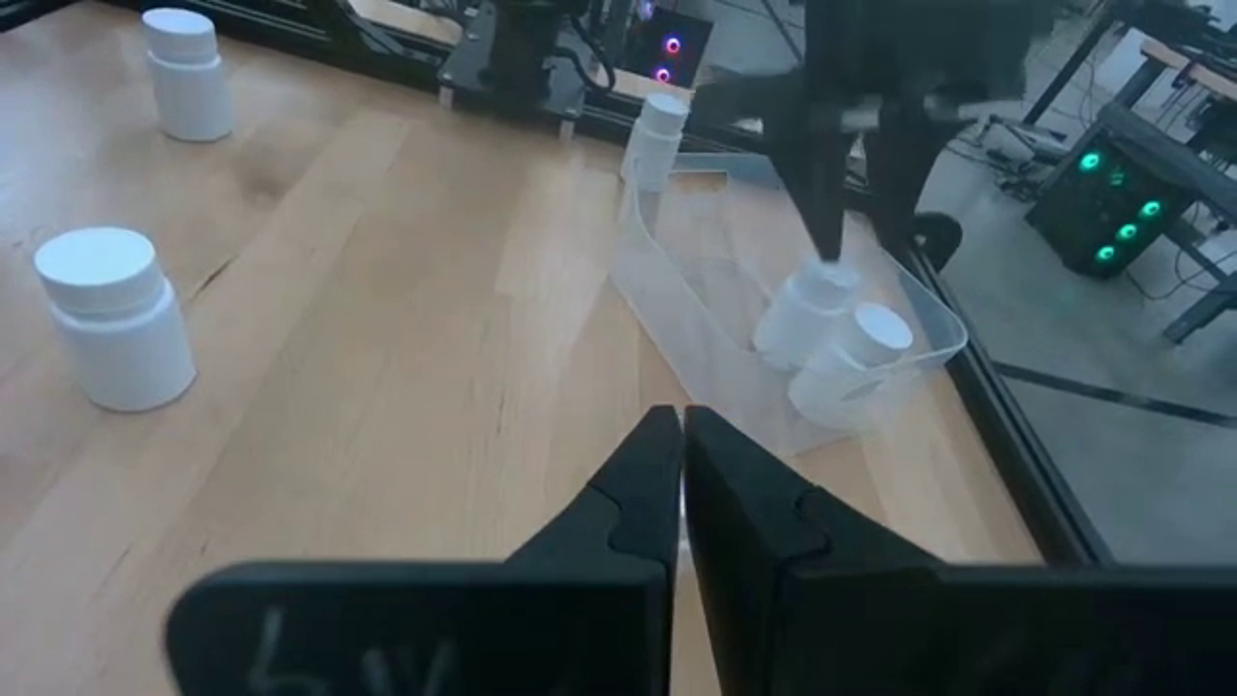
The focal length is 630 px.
In real life, the bottle at pixel (x=118, y=319) is about 7.6 cm long.
Between the white cap at pixel (x=97, y=263) and the bottle at pixel (x=118, y=319), the distance is 2.1 cm.
